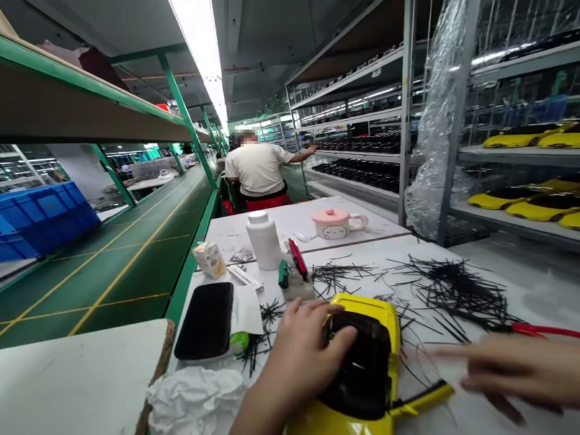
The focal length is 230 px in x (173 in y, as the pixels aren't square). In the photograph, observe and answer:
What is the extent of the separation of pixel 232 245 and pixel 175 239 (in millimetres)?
269

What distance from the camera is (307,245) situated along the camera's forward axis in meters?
0.684

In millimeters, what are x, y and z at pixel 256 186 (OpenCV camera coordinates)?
(-264, -322, 1764)

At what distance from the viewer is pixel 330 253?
2.058ft

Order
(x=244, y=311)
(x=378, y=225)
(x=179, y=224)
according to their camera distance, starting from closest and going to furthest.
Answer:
(x=244, y=311) → (x=378, y=225) → (x=179, y=224)

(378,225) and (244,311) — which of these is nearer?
(244,311)

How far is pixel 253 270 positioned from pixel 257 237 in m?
0.122

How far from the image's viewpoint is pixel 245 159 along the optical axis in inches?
67.63

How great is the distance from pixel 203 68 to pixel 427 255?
1753 mm

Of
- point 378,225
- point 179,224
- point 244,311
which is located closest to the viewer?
point 244,311

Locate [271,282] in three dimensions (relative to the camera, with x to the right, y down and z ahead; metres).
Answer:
(-0.042, 0.191, 0.512)

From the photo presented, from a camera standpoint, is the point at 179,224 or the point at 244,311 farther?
the point at 179,224

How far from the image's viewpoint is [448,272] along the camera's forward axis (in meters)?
0.513

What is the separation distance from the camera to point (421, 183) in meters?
0.955

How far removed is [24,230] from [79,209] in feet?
0.948

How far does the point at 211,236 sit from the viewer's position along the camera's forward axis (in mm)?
817

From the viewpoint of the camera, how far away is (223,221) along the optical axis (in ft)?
3.178

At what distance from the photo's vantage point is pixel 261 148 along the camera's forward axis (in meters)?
1.761

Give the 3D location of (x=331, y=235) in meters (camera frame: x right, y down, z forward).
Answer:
(0.112, 0.067, 0.684)

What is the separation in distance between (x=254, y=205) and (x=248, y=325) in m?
1.511

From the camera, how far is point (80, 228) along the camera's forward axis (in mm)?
1061

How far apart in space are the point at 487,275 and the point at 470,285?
52mm
